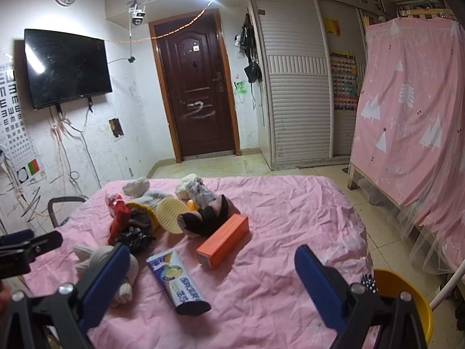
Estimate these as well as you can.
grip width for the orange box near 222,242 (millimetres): 31
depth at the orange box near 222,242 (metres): 0.24
